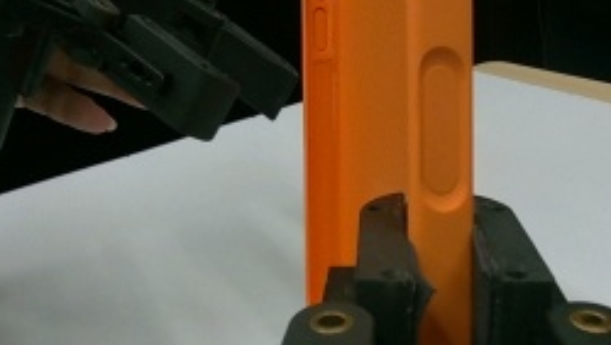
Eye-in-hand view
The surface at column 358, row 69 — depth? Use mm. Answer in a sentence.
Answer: In this image, the depth of the surface at column 358, row 69 is roughly 113 mm.
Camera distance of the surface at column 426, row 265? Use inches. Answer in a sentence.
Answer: The surface at column 426, row 265 is at a depth of 3.1 in.
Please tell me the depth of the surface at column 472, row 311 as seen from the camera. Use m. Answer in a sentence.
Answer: Measured from the camera, the surface at column 472, row 311 is 0.078 m away.
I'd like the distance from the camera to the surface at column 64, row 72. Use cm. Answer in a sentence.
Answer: From where the picture was taken, the surface at column 64, row 72 is about 25.2 cm away.
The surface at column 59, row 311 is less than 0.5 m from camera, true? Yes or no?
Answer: Yes.
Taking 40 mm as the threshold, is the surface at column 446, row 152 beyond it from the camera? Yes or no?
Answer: Yes.
